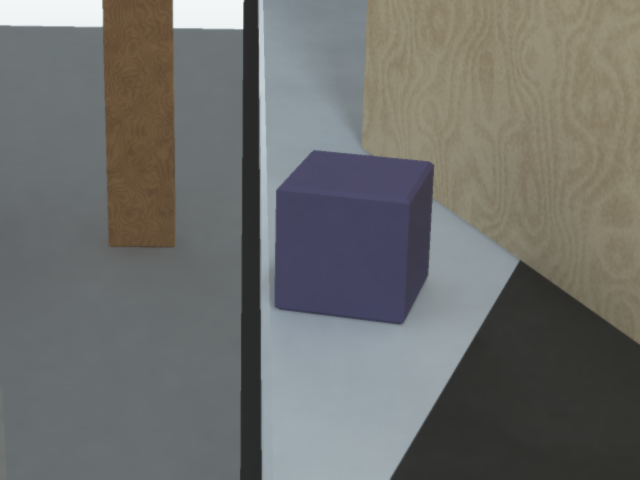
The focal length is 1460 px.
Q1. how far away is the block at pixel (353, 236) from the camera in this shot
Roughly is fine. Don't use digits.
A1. Three hundred eighty-three millimetres

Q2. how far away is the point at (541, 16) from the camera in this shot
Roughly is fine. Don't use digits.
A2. Four hundred nine millimetres

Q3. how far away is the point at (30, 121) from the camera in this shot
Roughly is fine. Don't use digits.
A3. Three thousand seven hundred ninety-four millimetres

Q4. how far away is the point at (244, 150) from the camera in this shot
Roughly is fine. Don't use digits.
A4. One thousand one millimetres

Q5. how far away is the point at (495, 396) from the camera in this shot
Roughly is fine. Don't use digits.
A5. Three hundred fifty millimetres

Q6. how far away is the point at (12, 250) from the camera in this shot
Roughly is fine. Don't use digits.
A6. Two thousand nine hundred fifteen millimetres

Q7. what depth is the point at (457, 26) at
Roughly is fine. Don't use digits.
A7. Four hundred fifty-eight millimetres

